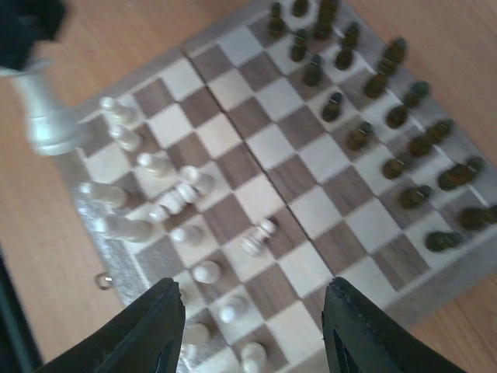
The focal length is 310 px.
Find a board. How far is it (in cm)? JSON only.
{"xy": [228, 109], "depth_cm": 25.0}
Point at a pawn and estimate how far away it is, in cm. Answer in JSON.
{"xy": [413, 197], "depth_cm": 20.2}
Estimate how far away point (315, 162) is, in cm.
23.3
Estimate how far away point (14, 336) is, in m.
0.260
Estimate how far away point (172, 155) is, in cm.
24.6
